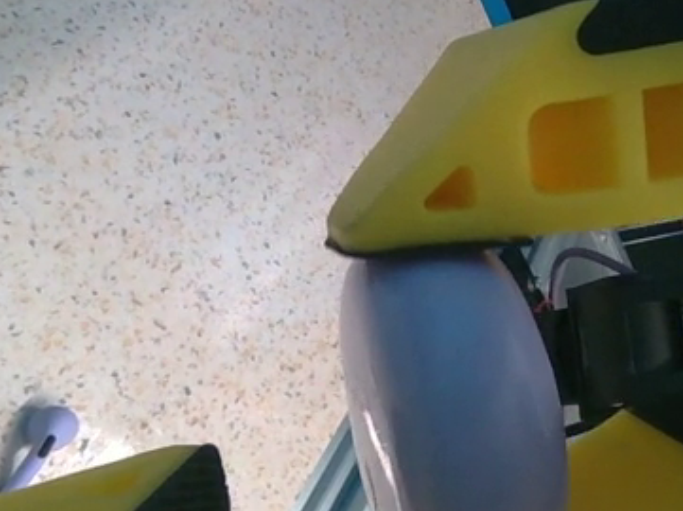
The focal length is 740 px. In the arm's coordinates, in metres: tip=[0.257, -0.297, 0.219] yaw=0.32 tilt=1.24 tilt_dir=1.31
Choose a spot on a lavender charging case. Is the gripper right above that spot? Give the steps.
Lavender charging case: pixel (451, 462)
Going straight down, the gripper lands at: (460, 485)
Offset right in the image ≈ -0.017 m
Offset up in the image ≈ 0.000 m
Image right, in the arm's axes = (cos(yaw), sin(yaw)) = (cos(0.32), sin(0.32)) = (0.949, 0.315)
Image up, in the arm's axes = (-sin(yaw), cos(yaw)) = (-0.315, 0.949)
Move = offset right × image right + offset up × image up = -0.017 × (0.949, 0.315) + 0.000 × (-0.315, 0.949) = (-0.016, -0.005) m
Target = tip + move = (0.257, -0.297) + (-0.016, -0.005) = (0.241, -0.302) m
Distance to move = √((-0.016)² + (-0.005)²) = 0.017 m
Lined up (within 0.02 m)? 0.017 < 0.02, so yes
